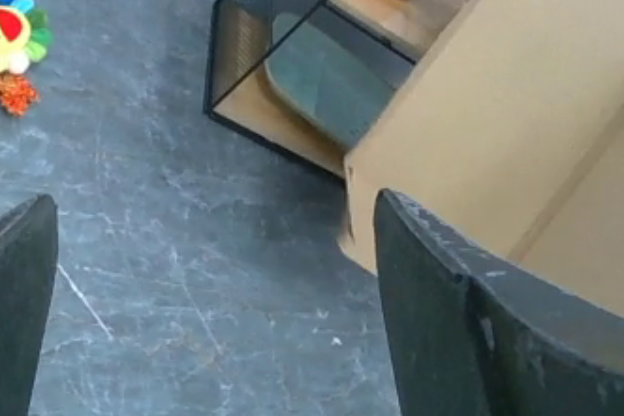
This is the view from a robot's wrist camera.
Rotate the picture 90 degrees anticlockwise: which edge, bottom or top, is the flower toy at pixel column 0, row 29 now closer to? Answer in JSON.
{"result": "bottom"}

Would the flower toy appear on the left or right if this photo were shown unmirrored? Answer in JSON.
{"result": "left"}

